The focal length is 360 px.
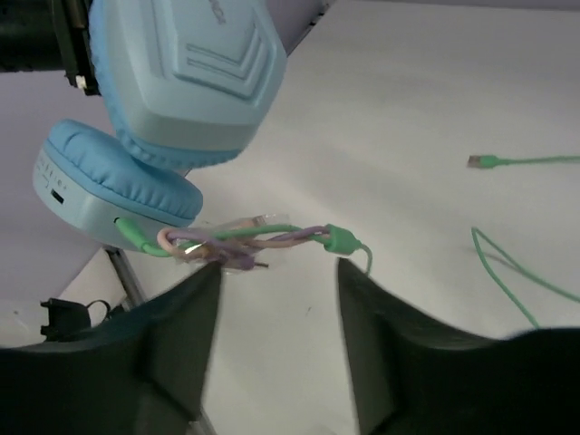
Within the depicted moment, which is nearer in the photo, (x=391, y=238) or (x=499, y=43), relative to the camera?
(x=391, y=238)

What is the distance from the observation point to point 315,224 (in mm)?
499

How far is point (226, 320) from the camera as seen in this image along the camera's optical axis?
19.84 inches

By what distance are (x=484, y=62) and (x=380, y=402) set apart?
525mm

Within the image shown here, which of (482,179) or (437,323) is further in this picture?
(482,179)

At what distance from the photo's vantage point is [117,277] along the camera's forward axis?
2.243ft

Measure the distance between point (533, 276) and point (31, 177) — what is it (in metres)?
0.780

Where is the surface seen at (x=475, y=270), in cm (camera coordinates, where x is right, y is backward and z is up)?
(18.7, -36.2, -5.1)

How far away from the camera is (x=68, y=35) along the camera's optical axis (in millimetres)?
268

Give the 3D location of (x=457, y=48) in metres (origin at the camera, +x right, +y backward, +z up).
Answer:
(0.239, -0.512, 0.248)

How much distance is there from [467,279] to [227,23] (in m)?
0.324

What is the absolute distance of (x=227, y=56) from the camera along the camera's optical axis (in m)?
0.165

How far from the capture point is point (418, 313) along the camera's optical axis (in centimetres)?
8.9

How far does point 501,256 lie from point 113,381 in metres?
0.380

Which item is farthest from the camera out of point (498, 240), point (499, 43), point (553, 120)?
point (499, 43)

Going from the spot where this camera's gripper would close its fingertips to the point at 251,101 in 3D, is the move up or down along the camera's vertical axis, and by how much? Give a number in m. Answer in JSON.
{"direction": "up", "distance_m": 0.076}

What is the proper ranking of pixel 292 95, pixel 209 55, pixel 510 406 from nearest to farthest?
pixel 510 406
pixel 209 55
pixel 292 95

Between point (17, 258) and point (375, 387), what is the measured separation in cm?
83.1

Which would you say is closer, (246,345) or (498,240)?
(498,240)

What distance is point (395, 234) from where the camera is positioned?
0.428 m

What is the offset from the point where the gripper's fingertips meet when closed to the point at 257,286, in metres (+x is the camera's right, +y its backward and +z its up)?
(-0.042, -0.353, -0.074)

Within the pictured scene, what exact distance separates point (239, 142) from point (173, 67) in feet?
0.154

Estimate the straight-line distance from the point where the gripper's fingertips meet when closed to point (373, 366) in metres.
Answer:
0.068

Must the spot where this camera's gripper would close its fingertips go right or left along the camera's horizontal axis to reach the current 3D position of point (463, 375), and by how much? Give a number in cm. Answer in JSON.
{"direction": "right", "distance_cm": 2.8}

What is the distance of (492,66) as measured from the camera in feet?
1.527

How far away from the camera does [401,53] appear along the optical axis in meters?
0.569

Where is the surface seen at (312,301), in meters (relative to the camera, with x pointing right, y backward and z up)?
(0.025, -0.446, -0.101)
